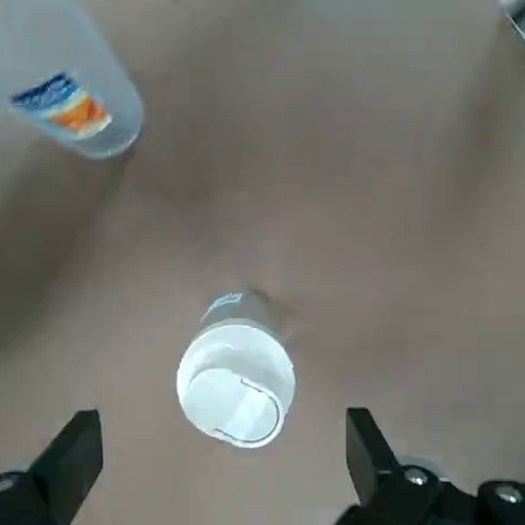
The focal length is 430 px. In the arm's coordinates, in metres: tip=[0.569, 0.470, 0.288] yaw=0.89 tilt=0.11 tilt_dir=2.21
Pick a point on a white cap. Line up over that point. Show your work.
White cap: at (235, 380)
Spot straight below the gripper: (229, 394)
Gap right in the picture: about 0.003 m
Gap up in the picture: about 0.005 m
Picture right, in the arm's axes = (cos(yaw), sin(yaw)) = (cos(0.89), sin(0.89)) = (0.629, 0.777)
Picture up, in the arm's axes = (-sin(yaw), cos(yaw)) = (-0.777, 0.629)
Move = gap right * picture right + gap up * picture up = 0.003 * (0.629, 0.777) + 0.005 * (-0.777, 0.629) = (-0.002, 0.005) m
Goal = tip + move = (0.569, 0.470) + (-0.002, 0.005) = (0.567, 0.475) m
Length of the move = sqrt((-0.002)^2 + 0.005^2) = 0.005 m
Lined up before moving (within 0.02 m)? 0.005 < 0.02, so yes
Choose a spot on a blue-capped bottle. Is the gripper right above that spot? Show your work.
Blue-capped bottle: at (36, 60)
Spot straight below the gripper: (229, 394)
Gap right in the picture: about -0.108 m
Gap up in the picture: about 0.168 m
Picture right, in the arm's axes = (cos(yaw), sin(yaw)) = (cos(0.89), sin(0.89)) = (0.629, 0.777)
Picture up, in the arm's axes = (-sin(yaw), cos(yaw)) = (-0.777, 0.629)
Move = gap right * picture right + gap up * picture up = -0.108 * (0.629, 0.777) + 0.168 * (-0.777, 0.629) = (-0.198, 0.022) m
Goal = tip + move = (0.569, 0.470) + (-0.198, 0.022) = (0.371, 0.492) m
Length of the move = sqrt((-0.198)^2 + 0.022^2) = 0.199 m
Lined up (within 0.02 m)? 0.199 >= 0.02, so no
